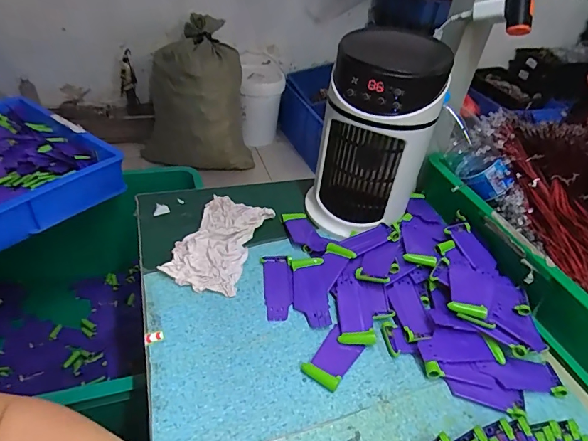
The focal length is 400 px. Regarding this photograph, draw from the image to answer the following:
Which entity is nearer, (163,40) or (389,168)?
(389,168)

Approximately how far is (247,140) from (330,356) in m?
2.019

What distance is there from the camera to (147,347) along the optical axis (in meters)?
0.388

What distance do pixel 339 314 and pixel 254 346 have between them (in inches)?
3.84

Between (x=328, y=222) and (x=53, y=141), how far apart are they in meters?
0.606

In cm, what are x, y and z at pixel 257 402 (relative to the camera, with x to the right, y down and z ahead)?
(-3.2, 16.3, 35.7)

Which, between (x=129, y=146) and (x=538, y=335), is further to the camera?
(x=129, y=146)

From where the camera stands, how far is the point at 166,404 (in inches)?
13.69

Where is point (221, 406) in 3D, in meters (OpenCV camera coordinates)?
(-0.064, 0.163, 0.351)

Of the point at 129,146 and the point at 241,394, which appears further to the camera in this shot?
the point at 129,146

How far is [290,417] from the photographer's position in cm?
35.1

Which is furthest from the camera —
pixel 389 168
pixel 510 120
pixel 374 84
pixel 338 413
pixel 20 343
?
pixel 20 343

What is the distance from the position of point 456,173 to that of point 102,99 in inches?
83.07

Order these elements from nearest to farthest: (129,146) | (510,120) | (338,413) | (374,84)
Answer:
1. (338,413)
2. (374,84)
3. (510,120)
4. (129,146)

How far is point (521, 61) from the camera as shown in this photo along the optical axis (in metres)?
2.442

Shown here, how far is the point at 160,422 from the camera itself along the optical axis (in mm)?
336

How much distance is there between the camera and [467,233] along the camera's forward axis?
511 millimetres

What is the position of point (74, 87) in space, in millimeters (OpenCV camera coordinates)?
(-1180, -716, 2147)

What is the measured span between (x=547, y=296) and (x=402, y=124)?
0.242 m

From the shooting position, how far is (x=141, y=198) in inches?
22.66

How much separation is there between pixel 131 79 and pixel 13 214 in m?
1.673

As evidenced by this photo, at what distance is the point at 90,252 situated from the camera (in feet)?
3.018

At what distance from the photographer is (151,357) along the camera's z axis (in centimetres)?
38.2
